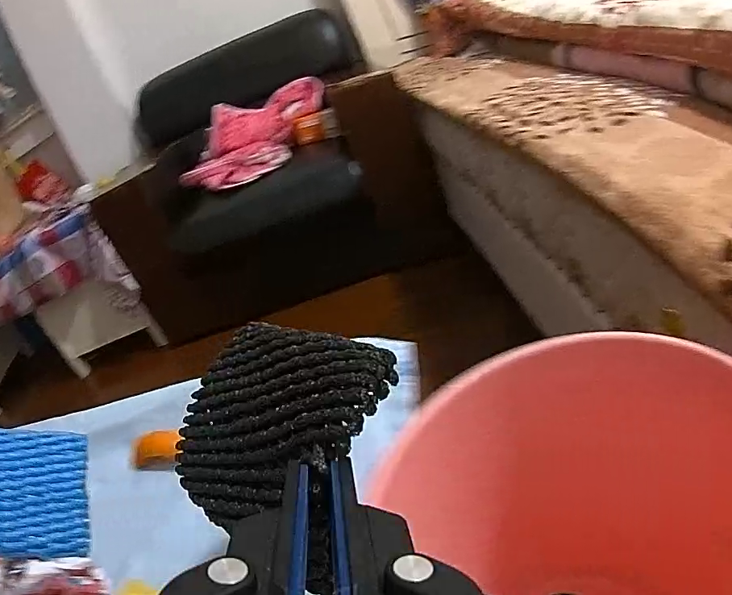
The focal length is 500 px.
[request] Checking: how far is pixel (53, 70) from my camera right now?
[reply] It's about 59.9 inches away.
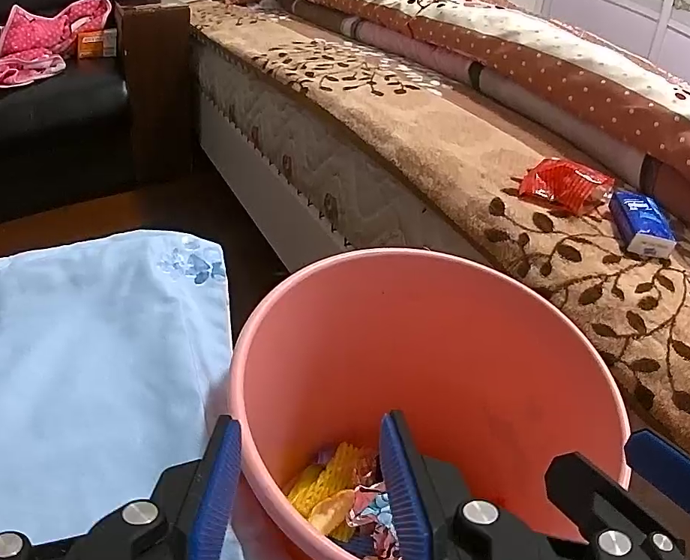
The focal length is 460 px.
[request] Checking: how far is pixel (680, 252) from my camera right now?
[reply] It's about 16.3 inches away.
